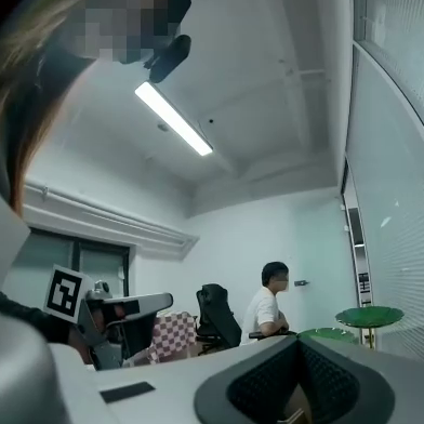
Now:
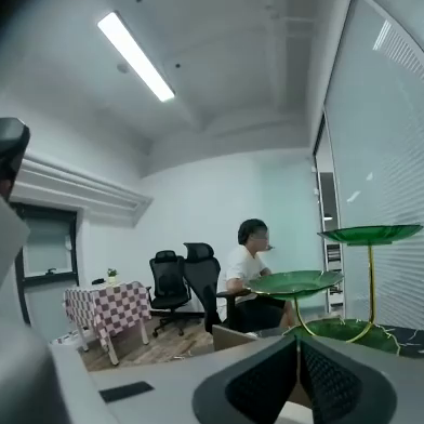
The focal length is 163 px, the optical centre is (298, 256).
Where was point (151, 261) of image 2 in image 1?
[198, 292]
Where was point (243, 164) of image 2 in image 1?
[278, 206]
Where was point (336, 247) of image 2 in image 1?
[366, 278]
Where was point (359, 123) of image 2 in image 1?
[377, 179]
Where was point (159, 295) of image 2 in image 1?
[203, 323]
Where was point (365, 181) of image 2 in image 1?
[385, 233]
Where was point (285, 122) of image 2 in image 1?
[312, 164]
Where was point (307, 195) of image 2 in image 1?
[338, 231]
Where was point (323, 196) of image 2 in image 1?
[354, 230]
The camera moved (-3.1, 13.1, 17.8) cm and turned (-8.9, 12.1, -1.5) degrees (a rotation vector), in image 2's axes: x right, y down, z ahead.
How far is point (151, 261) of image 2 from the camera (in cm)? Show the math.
In image 1: (198, 292)
Lens distortion: too large to triangulate
Estimated depth ≈ 194.6 cm
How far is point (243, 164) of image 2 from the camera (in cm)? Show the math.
In image 1: (278, 206)
Lens distortion: too large to triangulate
Estimated depth ≈ 221.5 cm
